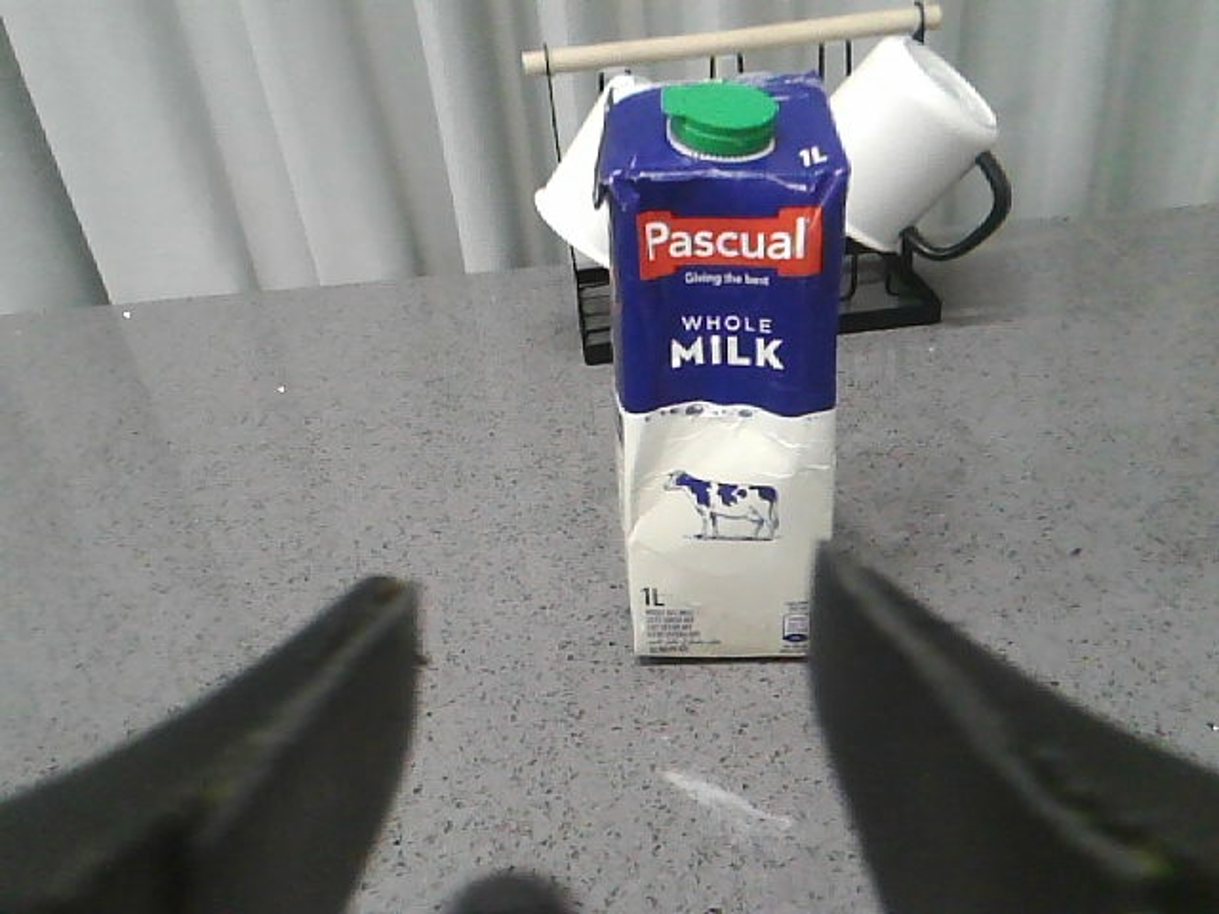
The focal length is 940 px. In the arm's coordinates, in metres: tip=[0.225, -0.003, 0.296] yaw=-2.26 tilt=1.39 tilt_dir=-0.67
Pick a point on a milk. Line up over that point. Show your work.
Milk: pixel (726, 237)
Where the gripper would land: below the image
Offset right in the image ≈ 0.034 m
Offset up in the image ≈ 0.180 m
Image right, in the arm's axes = (cos(yaw), sin(yaw)) = (cos(-2.26), sin(-2.26)) = (-0.636, -0.772)
Image up, in the arm's axes = (-sin(yaw), cos(yaw)) = (0.772, -0.636)
Move = offset right × image right + offset up × image up = 0.034 × (-0.636, -0.772) + 0.180 × (0.772, -0.636) = (0.117, -0.141) m
New position = tip + move = (0.225, -0.003) + (0.117, -0.141) = (0.342, -0.144) m
Length of the move = √(0.117² + (-0.141)²) = 0.183 m
Already lined up (within 0.02 m)? 0.183 ≥ 0.02, so no
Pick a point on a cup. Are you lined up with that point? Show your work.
Cup: pixel (917, 124)
Where the gripper would land: below the image
Offset right in the image ≈ 0.158 m
Offset up in the image ≈ 0.413 m
Image right, in the arm's axes = (cos(yaw), sin(yaw)) = (cos(-2.26), sin(-2.26)) = (-0.636, -0.772)
Image up, in the arm's axes = (-sin(yaw), cos(yaw)) = (0.772, -0.636)
Move = offset right × image right + offset up × image up = 0.158 × (-0.636, -0.772) + 0.413 × (0.772, -0.636) = (0.218, -0.385) m
New position = tip + move = (0.225, -0.003) + (0.218, -0.385) = (0.443, -0.388) m
Length of the move = √(0.218² + (-0.385)²) = 0.442 m
Lined up (within 0.02 m)? 0.442 ≥ 0.02, so no
